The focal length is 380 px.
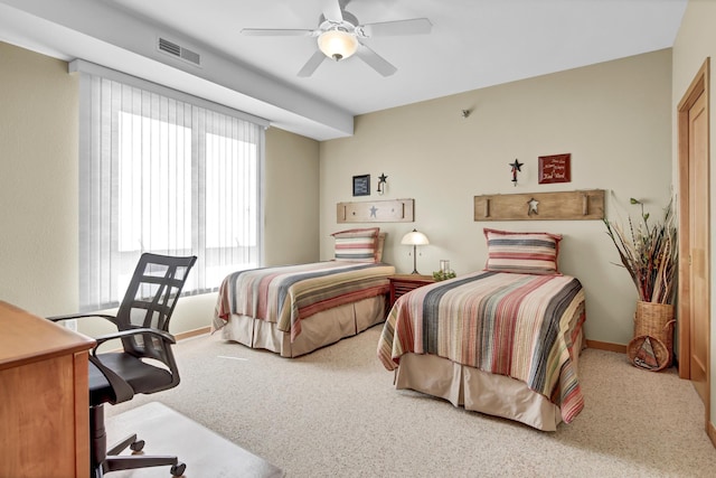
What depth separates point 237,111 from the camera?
4359 mm

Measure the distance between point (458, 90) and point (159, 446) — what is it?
4.29 metres

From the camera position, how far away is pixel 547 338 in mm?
2092

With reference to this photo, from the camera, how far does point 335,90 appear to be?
441 cm

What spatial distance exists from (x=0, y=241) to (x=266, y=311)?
2.04 metres

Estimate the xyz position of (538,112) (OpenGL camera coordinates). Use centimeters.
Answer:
(189, 132, -399)

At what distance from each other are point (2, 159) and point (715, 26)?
4710mm

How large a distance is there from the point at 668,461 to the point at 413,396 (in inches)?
53.4

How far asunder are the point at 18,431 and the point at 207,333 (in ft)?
10.6

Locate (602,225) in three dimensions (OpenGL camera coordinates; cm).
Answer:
(234, 13, -364)

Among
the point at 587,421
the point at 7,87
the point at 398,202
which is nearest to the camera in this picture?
the point at 587,421

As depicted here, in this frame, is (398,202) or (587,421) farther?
(398,202)

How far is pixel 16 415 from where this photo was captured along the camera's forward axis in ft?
3.53

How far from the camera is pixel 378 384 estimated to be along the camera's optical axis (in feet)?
9.20

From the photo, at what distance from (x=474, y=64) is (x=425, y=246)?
211 cm

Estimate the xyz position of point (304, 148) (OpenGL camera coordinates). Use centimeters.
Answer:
(-77, 131, -553)

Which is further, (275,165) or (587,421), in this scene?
(275,165)

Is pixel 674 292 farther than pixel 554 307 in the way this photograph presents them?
Yes

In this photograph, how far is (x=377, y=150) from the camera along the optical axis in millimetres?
5180

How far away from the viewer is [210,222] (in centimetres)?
421

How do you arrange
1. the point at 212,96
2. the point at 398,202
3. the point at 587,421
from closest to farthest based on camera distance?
the point at 587,421 → the point at 212,96 → the point at 398,202

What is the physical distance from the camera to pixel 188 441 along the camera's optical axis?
207cm

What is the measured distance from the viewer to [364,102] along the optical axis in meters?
4.84
